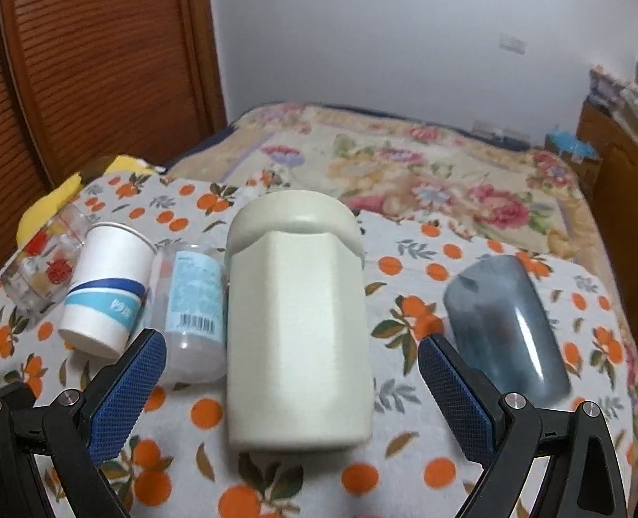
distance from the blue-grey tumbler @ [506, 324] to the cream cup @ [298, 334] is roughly 11.7 cm
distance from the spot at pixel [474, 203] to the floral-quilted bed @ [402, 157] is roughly 29.0 cm
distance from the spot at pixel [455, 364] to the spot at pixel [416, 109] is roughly 207.4 cm
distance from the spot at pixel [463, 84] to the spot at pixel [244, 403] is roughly 207.7 cm
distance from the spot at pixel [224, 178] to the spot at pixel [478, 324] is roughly 74.5 cm
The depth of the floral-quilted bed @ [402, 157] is 95.4 cm.
